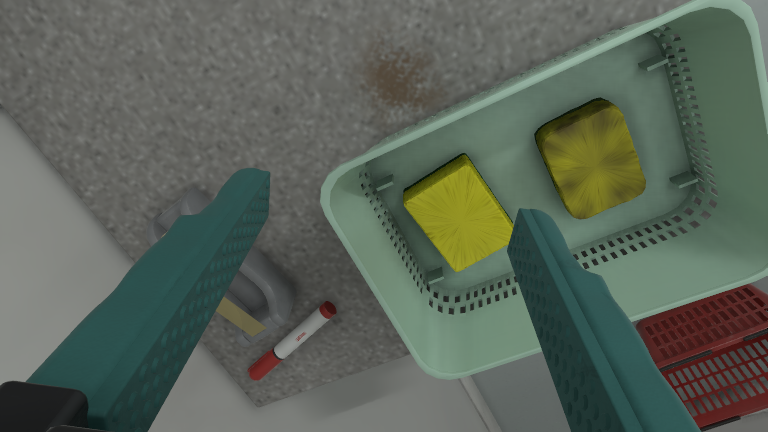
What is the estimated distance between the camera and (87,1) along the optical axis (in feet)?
1.339

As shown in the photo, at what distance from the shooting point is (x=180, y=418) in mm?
504

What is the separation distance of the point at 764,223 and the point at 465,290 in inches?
10.06

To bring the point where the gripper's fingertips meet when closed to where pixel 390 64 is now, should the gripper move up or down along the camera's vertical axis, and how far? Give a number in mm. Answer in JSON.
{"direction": "up", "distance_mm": 125}

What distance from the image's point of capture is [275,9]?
405mm

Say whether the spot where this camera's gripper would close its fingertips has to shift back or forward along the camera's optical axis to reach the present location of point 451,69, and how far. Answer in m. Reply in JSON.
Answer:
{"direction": "forward", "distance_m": 0.253}

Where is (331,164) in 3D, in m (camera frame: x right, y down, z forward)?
(-0.048, -0.047, 0.465)

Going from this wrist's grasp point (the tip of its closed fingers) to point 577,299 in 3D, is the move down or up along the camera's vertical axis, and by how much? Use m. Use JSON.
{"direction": "down", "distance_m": 0.021}

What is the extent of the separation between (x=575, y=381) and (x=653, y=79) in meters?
0.388

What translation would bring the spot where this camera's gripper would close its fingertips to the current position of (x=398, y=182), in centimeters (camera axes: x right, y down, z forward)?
(1.1, -3.0, 30.0)

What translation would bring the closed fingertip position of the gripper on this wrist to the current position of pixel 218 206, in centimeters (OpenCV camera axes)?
(-4.7, -0.1, -3.3)

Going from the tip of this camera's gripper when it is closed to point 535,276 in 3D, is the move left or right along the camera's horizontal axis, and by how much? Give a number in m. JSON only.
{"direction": "right", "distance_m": 0.039}

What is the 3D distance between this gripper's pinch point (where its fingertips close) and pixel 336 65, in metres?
0.287

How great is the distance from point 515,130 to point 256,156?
0.234 metres

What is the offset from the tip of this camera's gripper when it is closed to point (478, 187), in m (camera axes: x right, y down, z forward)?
(0.079, -0.023, 0.267)

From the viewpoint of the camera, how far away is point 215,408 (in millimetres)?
555

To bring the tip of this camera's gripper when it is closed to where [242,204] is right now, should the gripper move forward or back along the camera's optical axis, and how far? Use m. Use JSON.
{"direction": "back", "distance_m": 0.029}

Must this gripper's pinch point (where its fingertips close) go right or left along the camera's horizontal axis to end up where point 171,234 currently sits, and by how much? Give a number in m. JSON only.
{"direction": "left", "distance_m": 0.053}

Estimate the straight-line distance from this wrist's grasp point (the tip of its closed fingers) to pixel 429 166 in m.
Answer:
0.297

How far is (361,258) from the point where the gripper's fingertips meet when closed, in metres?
0.239
